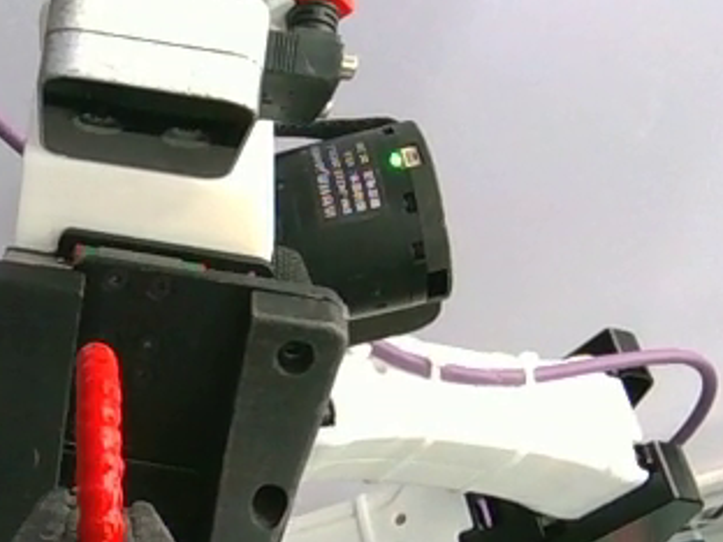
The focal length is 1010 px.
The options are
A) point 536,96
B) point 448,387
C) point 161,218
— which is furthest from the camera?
point 536,96

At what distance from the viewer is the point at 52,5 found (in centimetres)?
18.1

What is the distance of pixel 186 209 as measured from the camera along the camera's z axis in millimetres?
224

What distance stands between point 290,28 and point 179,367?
2.90 inches

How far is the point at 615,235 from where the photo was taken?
2.671ft

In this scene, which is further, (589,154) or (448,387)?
(589,154)

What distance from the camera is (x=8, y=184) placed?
786 millimetres

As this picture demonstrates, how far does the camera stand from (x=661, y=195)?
801 mm

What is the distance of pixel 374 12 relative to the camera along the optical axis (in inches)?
29.18

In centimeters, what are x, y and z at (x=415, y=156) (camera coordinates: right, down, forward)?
(1.4, -3.2, 30.5)

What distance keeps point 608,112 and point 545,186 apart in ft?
0.211

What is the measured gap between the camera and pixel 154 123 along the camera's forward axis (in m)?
0.204

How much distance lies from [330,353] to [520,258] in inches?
24.43

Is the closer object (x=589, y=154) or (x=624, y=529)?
(x=624, y=529)

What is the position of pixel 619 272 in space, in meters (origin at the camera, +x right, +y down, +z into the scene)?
(0.188, 0.004, 0.829)

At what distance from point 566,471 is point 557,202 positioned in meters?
0.389

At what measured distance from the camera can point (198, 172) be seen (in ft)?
0.720

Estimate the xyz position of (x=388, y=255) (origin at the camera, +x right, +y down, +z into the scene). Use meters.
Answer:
(0.006, -0.004, 0.301)

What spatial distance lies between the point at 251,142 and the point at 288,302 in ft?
0.125

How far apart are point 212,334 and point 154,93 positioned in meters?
0.055

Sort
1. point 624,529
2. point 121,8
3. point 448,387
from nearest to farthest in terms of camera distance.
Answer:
point 121,8, point 448,387, point 624,529

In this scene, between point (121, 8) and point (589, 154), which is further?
point (589, 154)

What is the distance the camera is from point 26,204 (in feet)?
0.714
